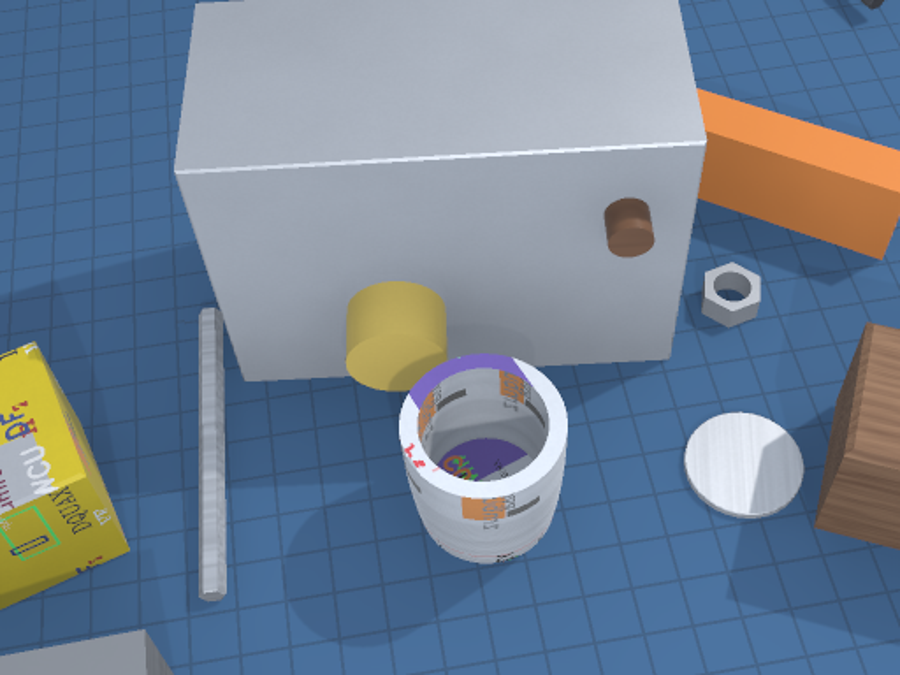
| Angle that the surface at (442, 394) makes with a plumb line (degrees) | 1 |
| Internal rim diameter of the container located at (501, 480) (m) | 0.026 |
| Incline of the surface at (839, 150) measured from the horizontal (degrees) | 0 |
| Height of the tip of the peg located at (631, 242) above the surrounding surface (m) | 0.008 |
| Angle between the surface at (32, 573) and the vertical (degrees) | 0 |
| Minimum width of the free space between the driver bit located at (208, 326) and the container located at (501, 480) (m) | 0.042 |
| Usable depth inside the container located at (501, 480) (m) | 0.026 |
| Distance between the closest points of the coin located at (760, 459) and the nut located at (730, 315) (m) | 0.025 |
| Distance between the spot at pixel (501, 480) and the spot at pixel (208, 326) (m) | 0.095 |
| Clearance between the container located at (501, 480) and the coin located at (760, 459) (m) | 0.029 |
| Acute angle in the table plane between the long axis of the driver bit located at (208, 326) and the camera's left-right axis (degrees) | 83 |
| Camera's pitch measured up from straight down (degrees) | 35 |
